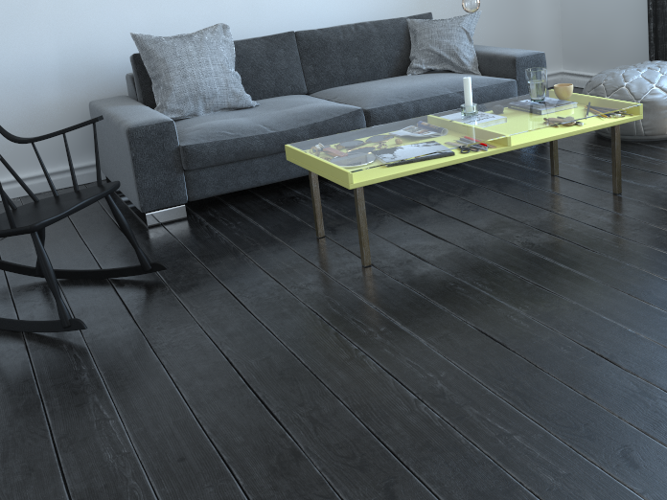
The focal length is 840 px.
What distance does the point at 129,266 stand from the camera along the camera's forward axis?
3349mm

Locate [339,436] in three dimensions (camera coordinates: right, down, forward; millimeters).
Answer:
(17, 457, 2153)

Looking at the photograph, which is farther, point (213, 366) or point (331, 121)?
point (331, 121)

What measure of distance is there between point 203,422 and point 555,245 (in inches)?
60.4

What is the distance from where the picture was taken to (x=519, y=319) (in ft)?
8.59

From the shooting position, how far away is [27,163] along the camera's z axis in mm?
4761

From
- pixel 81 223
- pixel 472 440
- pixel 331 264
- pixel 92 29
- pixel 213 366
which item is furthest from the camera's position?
pixel 92 29

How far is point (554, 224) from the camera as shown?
3382 millimetres

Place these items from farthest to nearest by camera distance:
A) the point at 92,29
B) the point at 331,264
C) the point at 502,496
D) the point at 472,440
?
the point at 92,29 → the point at 331,264 → the point at 472,440 → the point at 502,496

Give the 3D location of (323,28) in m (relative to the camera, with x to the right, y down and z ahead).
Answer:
(-0.06, -1.31, 4.91)

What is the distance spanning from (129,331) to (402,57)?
9.23 ft

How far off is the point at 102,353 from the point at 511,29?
4149 mm

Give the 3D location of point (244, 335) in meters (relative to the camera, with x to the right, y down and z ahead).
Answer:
(-0.28, 0.27, 2.76)

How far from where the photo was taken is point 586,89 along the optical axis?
4588mm

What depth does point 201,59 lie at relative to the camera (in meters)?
4.34

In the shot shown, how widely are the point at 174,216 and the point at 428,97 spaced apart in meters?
1.45

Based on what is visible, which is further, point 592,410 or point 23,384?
point 23,384

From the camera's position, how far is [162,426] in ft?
7.56

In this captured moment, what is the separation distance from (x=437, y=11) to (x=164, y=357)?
12.1 feet

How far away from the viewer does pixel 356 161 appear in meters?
11.0

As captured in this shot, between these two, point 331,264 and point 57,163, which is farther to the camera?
point 57,163

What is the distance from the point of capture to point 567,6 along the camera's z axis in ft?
19.4

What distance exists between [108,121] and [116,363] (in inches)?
71.6
